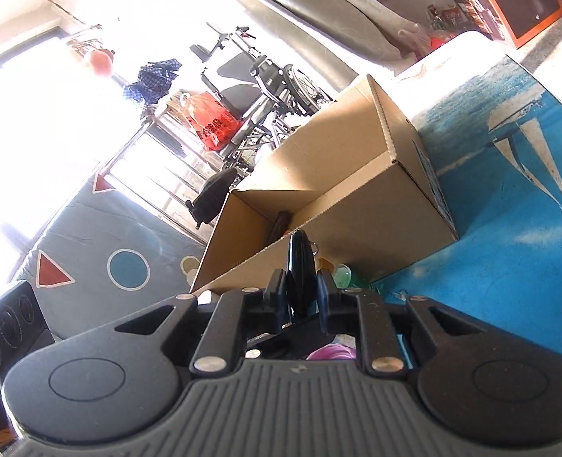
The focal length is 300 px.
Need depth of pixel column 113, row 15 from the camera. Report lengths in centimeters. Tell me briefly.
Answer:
155.4cm, roughly.
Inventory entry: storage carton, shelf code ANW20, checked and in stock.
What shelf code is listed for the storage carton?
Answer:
The shelf code listed for the storage carton is ANW20.
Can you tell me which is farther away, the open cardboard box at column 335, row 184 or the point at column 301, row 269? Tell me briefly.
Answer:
The open cardboard box is further away.
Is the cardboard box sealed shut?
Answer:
No, the box is open and you can see inside it.
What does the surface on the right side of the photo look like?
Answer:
It is a blue surface with pale, whitish markings on it.
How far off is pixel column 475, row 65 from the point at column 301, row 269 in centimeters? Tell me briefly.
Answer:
Best guess: 45.3cm.
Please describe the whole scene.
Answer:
A black gripper reaches in from the bottom of a tilted view, in front of an open brown cardboard box on a blue surface with pale markings. A few small colorful items sit between the gripper and the box. Behind them are a bicycle, a bright red-orange bag, a grey covering with colored shapes and a bright window.
